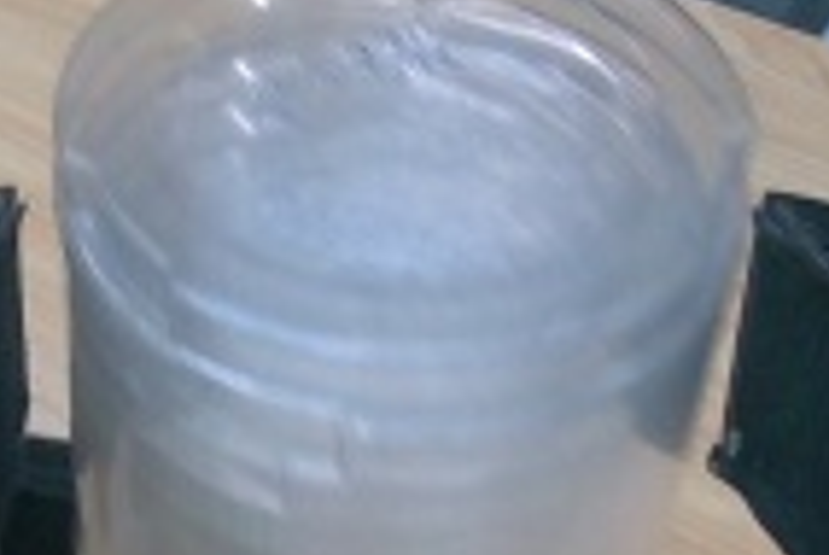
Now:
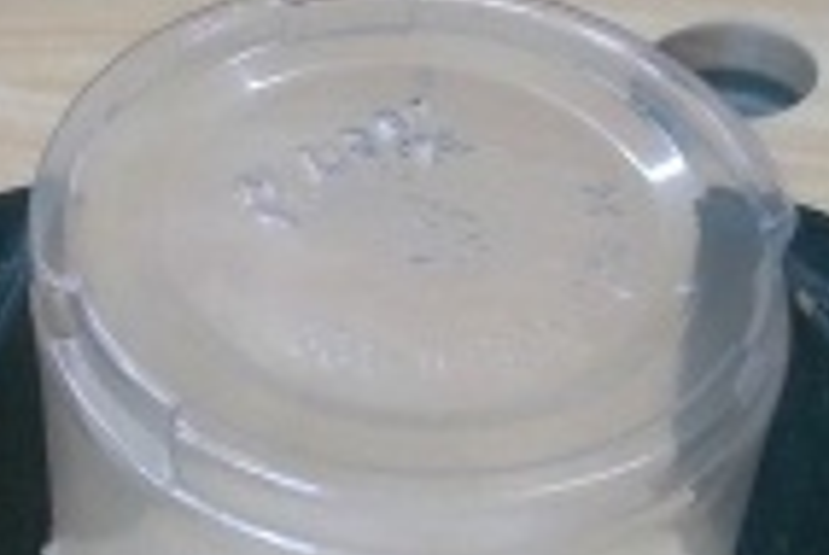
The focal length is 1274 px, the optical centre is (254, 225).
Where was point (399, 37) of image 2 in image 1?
moved
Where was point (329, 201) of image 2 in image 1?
moved
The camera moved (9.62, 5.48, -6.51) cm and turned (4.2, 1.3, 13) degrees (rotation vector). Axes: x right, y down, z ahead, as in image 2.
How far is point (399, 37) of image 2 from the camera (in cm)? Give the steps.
In image 1: it moved, so can't triangulate
Depth by eye ≈ 9.8 cm
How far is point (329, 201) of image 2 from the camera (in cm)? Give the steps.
In image 1: it moved, so can't triangulate
Depth by eye ≈ 8.8 cm
